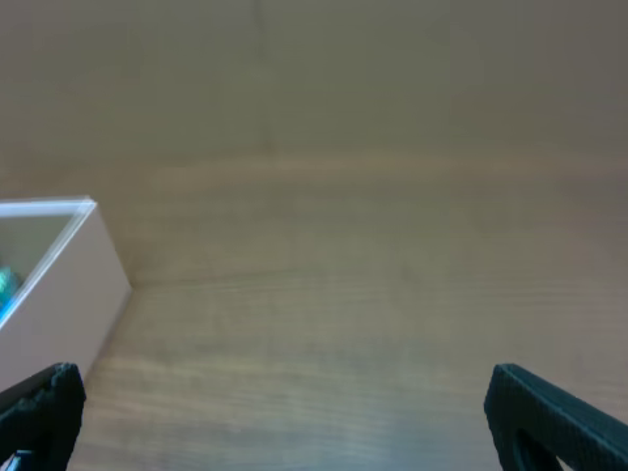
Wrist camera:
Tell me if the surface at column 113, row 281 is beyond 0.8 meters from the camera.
no
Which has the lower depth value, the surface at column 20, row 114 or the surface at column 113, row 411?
the surface at column 113, row 411
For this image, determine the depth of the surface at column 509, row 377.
0.089 meters
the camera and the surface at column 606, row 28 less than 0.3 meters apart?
no
